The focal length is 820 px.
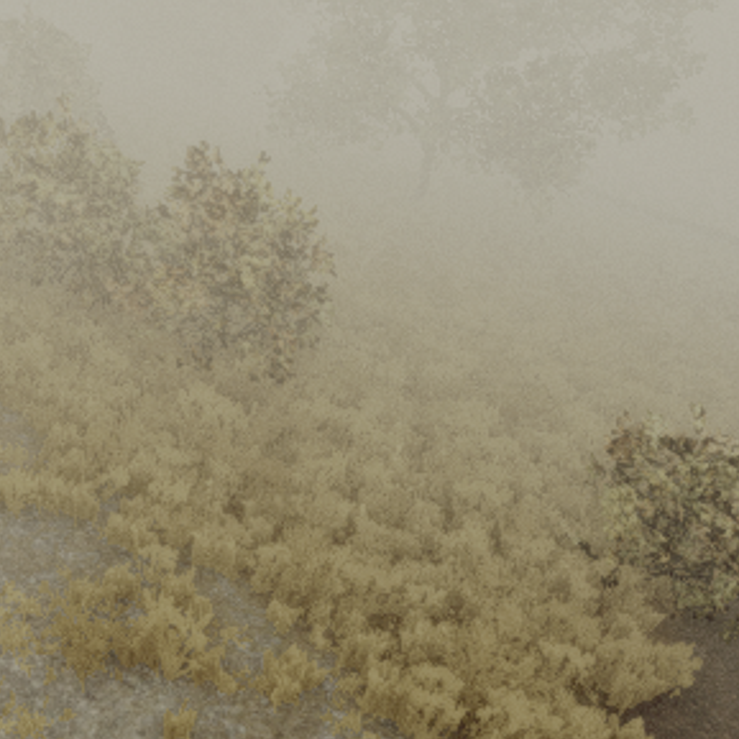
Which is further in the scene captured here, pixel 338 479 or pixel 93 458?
pixel 338 479

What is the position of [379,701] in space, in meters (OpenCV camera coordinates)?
(0.07, 2.67, 6.36)

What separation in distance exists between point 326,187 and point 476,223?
18.2 feet

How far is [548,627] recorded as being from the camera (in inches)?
305

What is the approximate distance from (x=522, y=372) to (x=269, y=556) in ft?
26.1

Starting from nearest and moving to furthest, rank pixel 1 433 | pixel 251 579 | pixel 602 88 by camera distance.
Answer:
pixel 251 579 → pixel 1 433 → pixel 602 88

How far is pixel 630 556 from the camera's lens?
31.4 ft

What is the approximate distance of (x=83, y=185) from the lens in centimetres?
1208

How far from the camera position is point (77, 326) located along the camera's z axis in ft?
39.4

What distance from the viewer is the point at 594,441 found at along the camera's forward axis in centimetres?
1241

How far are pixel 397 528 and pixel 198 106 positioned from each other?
114 ft

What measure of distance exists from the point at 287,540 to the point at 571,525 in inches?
141

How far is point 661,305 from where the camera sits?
23.1 metres

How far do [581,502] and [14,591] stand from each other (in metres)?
7.13

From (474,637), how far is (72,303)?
861 centimetres

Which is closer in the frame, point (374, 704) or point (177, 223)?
point (374, 704)

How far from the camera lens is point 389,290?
16958 mm

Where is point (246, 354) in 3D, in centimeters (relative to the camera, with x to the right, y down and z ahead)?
(-181, -19, 1183)

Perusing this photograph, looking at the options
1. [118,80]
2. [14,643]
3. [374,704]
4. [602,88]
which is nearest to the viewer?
[14,643]

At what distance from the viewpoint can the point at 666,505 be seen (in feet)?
28.5

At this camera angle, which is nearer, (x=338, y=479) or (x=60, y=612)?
(x=60, y=612)

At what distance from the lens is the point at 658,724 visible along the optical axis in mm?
7470
